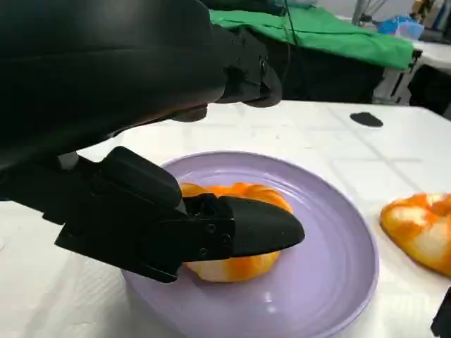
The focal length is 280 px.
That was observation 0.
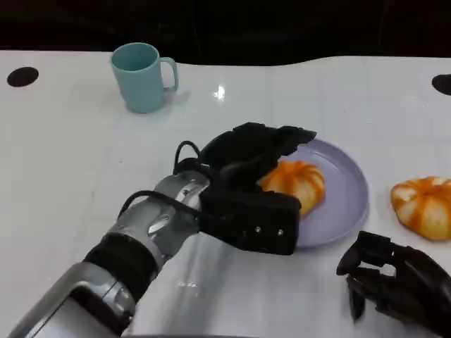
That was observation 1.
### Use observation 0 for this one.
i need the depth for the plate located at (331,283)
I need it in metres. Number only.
0.213

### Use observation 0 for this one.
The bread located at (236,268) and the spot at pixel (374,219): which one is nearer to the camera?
bread located at (236,268)

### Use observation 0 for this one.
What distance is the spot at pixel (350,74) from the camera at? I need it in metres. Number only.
0.781

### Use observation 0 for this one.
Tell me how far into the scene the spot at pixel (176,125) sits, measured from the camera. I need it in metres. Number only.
0.410

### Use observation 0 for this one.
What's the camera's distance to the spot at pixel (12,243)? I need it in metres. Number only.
0.212

